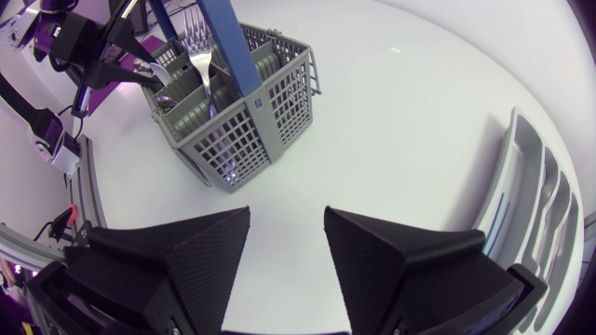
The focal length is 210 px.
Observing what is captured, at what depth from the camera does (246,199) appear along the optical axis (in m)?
0.242

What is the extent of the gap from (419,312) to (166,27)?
1.238 ft

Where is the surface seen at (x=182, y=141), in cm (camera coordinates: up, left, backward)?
(1.1, 8.1, -14.5)

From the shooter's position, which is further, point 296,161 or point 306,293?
point 296,161

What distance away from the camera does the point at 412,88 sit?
292mm

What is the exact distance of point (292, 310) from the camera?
175mm

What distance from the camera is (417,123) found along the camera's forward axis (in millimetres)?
260

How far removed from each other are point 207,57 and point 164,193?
19.3 cm

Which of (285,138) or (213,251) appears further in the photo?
(285,138)

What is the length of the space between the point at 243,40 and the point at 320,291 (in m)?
0.229

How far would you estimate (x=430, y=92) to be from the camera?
0.934ft

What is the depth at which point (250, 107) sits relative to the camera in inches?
6.52

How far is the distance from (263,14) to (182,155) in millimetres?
523

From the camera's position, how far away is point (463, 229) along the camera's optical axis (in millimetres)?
180

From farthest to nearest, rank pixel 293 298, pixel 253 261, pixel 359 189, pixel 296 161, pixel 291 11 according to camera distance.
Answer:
pixel 291 11
pixel 296 161
pixel 359 189
pixel 253 261
pixel 293 298

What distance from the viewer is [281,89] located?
186 mm

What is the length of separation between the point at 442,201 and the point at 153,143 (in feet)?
1.443

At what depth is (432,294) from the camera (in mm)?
31

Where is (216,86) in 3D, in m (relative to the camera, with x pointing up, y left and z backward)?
(0.073, 0.075, -0.201)

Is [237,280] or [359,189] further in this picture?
[359,189]

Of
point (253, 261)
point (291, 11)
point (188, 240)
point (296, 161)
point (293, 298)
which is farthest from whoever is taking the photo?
point (291, 11)

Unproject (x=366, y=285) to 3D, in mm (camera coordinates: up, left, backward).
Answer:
(-44, -27, -60)

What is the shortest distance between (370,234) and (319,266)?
160mm
